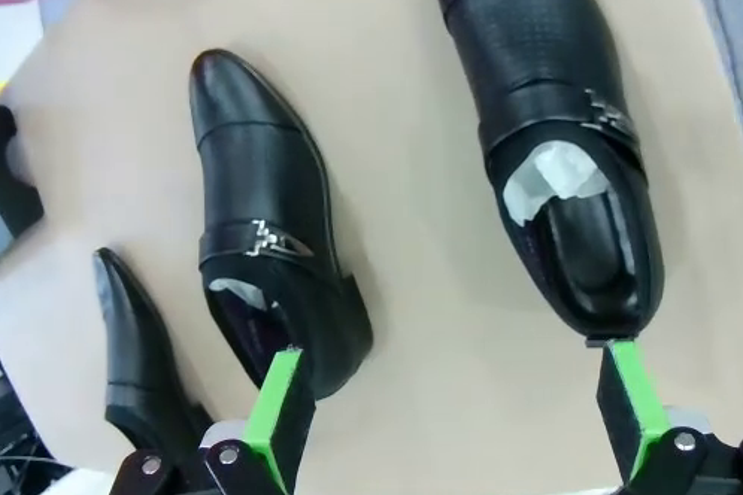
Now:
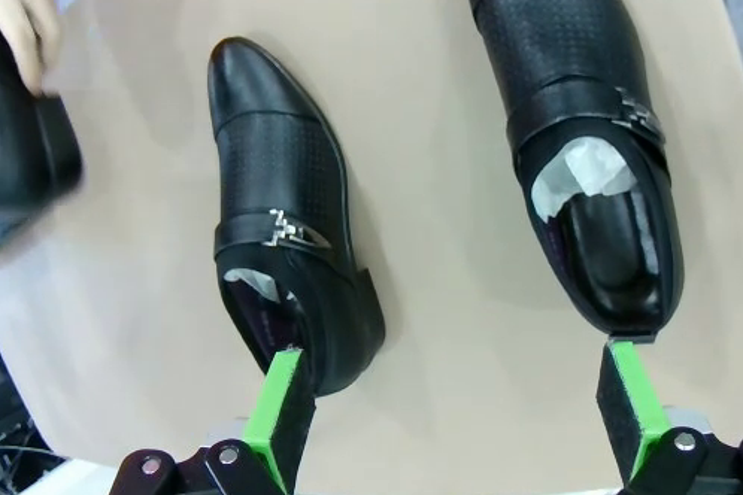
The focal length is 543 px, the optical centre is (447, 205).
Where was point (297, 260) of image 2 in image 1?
[279, 269]
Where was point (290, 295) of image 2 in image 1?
[274, 304]
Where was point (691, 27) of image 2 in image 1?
[667, 23]
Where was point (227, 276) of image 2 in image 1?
[213, 286]
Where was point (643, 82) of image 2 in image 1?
[616, 81]
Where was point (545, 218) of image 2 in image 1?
[521, 222]
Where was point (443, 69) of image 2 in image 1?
[419, 74]
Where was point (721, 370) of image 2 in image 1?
[709, 369]
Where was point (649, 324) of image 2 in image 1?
[630, 325]
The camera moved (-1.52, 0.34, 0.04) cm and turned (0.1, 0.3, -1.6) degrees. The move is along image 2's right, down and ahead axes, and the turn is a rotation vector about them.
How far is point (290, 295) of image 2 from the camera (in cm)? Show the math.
In image 1: (274, 304)
Lens distortion: too large to triangulate
Estimated depth ~ 34.3 cm
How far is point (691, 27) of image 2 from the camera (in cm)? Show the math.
In image 1: (667, 23)
Lens distortion: too large to triangulate
Estimated depth ~ 29.8 cm
